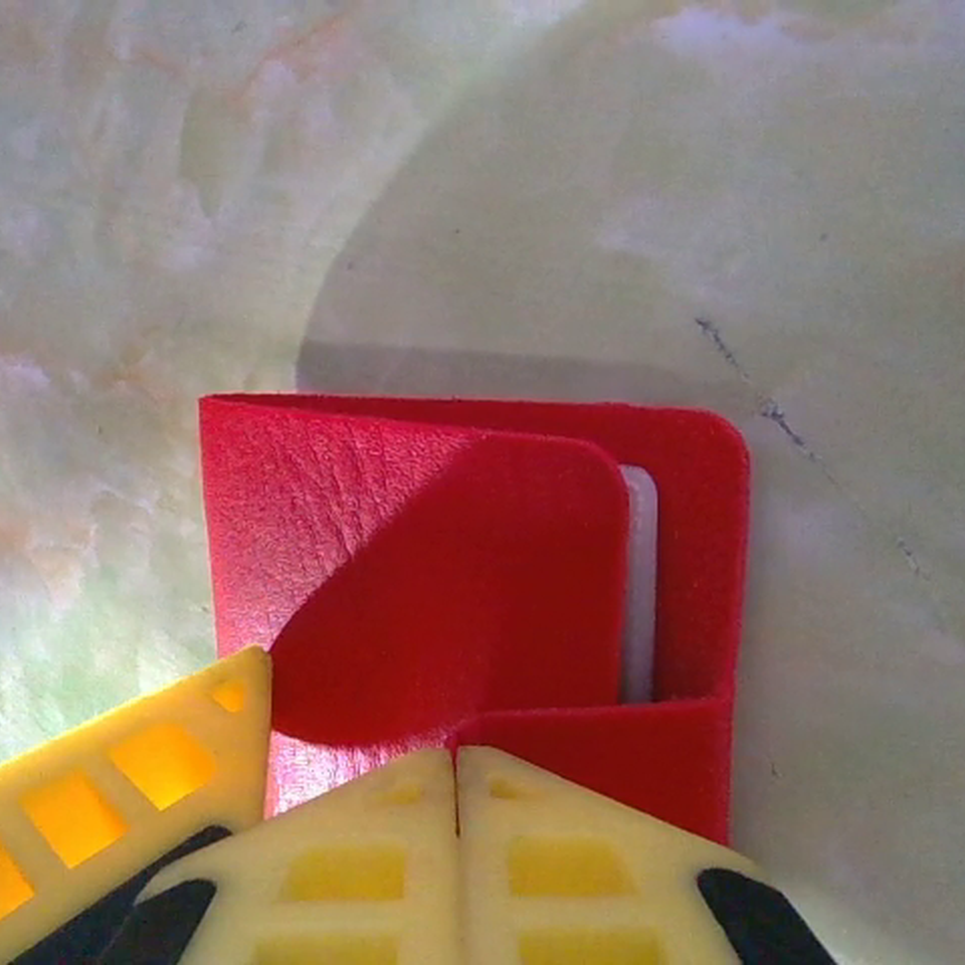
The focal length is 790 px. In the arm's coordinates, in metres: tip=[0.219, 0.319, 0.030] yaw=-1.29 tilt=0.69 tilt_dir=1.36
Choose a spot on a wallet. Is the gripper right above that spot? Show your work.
Wallet: pixel (443, 571)
Spot straight below the gripper: (540, 728)
Offset right in the image ~ -0.005 m
Offset up in the image ~ 0.025 m
Image right, in the arm's axes = (cos(yaw), sin(yaw)) = (cos(-1.29), sin(-1.29)) = (0.277, -0.961)
Image up, in the arm's axes = (-sin(yaw), cos(yaw)) = (0.961, 0.277)
Move = offset right * image right + offset up * image up = -0.005 * (0.277, -0.961) + 0.025 * (0.961, 0.277) = (0.023, 0.012) m
New position = tip + move = (0.219, 0.319) + (0.023, 0.012) = (0.242, 0.331) m
Distance to move = sqrt(0.023**2 + 0.012**2) = 0.026 m
Lined up (within 0.02 m)? 0.026 >= 0.02, so no
